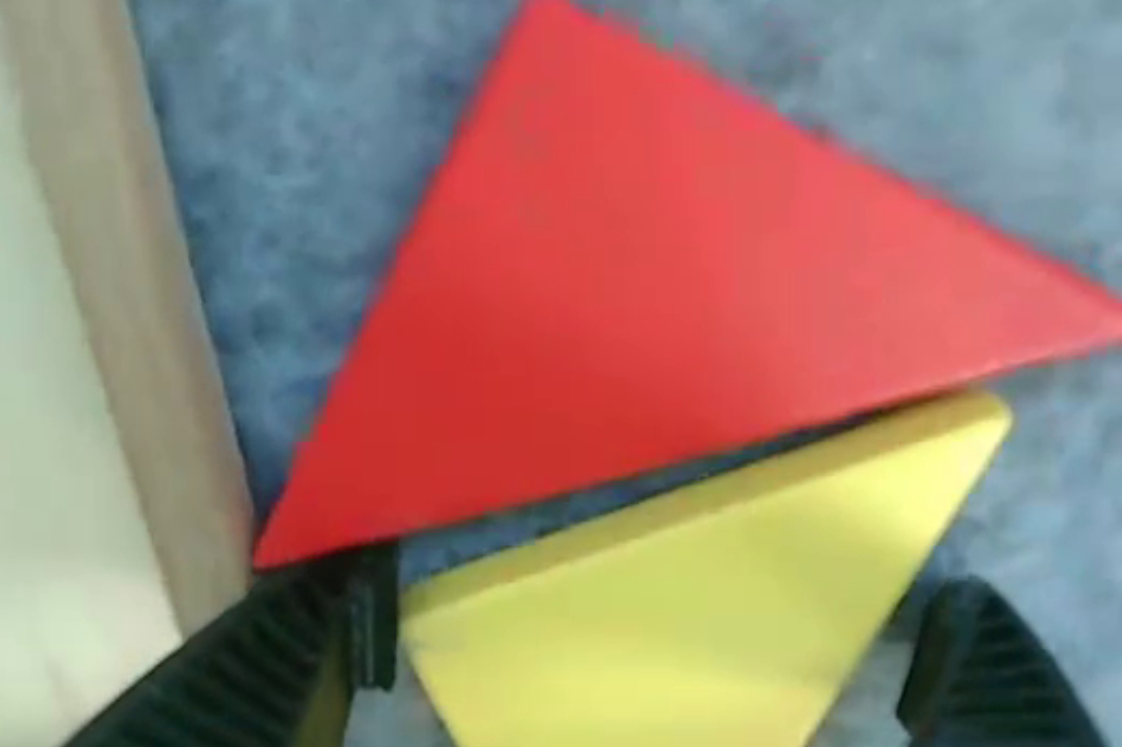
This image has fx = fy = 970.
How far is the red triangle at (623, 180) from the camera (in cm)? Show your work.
Real size ~ 4.6 cm
Endpoints: (579, 10), (696, 456)
Apparent size = sqrt((696 - 579)**2 + (456 - 10)**2) = 461 px
Distance = focal length * real size / apparent size = 970 * 4.6 / 461 = 9.7 cm
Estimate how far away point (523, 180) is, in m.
0.095
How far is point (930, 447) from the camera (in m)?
0.100
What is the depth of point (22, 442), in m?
0.114
